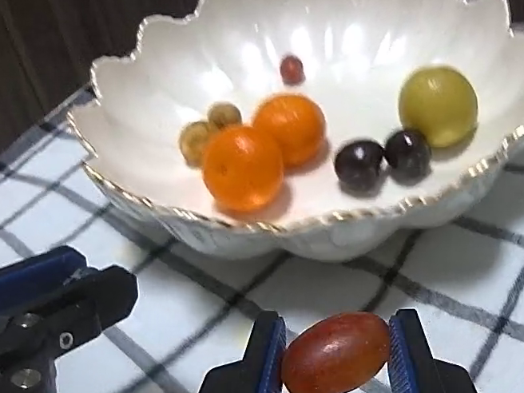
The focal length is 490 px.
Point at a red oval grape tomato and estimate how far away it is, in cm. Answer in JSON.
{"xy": [335, 354], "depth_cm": 10.9}
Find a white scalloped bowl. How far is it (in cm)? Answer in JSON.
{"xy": [184, 58], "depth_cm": 35.2}
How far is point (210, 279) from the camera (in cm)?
24.8
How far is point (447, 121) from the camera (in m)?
0.27
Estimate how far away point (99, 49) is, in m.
0.95
